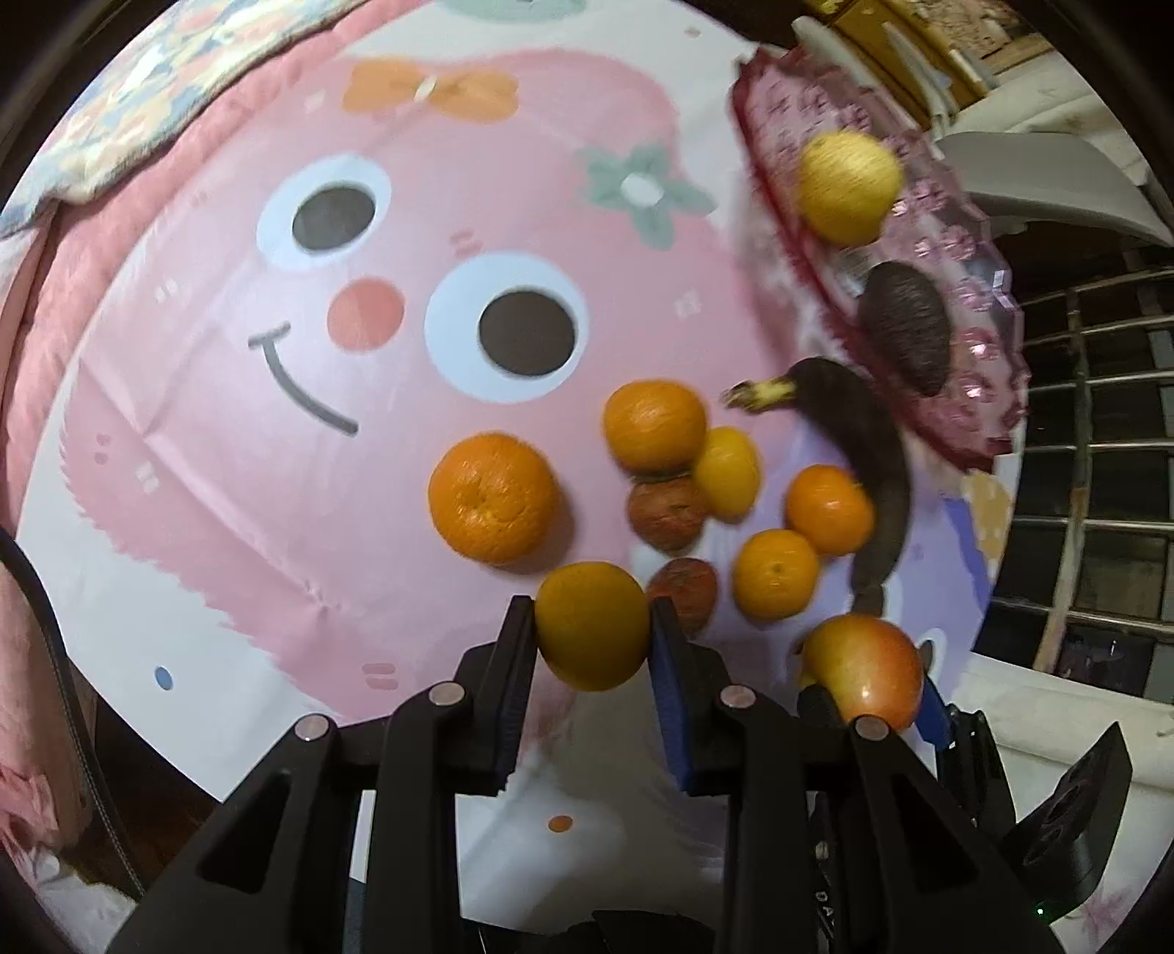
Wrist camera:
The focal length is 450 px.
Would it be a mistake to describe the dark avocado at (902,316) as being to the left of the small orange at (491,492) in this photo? yes
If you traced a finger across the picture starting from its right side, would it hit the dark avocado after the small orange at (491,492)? no
